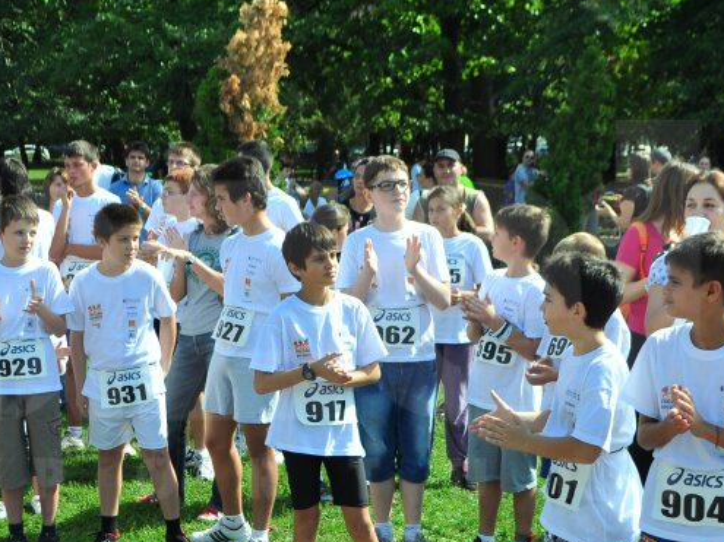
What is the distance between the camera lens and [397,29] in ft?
108

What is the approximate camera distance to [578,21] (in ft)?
86.5

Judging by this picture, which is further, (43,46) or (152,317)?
(43,46)

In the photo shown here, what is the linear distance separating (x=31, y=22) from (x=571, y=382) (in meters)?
35.0

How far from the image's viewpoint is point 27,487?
311 inches

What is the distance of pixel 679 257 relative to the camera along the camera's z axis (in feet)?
15.4

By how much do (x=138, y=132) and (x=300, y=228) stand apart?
102 ft

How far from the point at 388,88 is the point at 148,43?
20.4 ft

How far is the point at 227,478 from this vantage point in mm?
7666

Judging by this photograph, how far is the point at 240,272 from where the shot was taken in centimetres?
758

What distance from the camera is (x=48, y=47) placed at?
115 ft

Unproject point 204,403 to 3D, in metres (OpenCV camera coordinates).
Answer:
(-0.95, 0.80, 8.02)

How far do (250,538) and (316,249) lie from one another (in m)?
2.00

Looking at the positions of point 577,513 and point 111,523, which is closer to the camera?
point 577,513

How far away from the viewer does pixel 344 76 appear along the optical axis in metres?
34.0

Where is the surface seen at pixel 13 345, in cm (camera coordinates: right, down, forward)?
(-198, 42, 757)

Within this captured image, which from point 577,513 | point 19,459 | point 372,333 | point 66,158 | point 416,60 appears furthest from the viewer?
point 416,60

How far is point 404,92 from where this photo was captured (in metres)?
34.9

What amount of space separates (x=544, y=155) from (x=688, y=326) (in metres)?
21.2

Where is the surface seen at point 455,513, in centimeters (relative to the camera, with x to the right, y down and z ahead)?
(58, 151, 832)

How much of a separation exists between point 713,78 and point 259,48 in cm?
1176

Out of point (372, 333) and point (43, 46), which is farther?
point (43, 46)

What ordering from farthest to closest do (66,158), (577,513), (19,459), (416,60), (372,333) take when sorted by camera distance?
(416,60), (66,158), (19,459), (372,333), (577,513)
